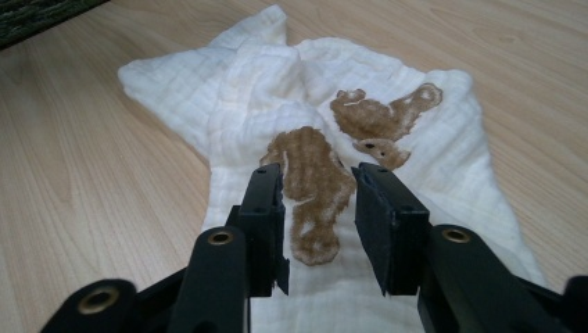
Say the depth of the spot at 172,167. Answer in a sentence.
The distance from the camera to the spot at 172,167 is 18.4 cm.
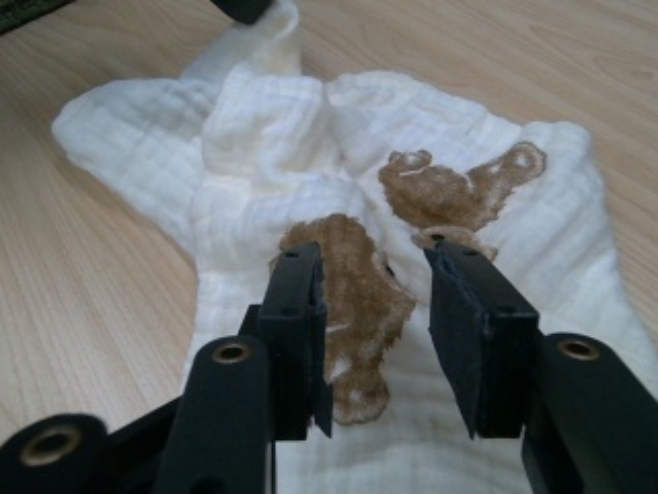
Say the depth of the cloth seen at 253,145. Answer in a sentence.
The distance from the camera to the cloth seen at 253,145 is 17.2 cm.
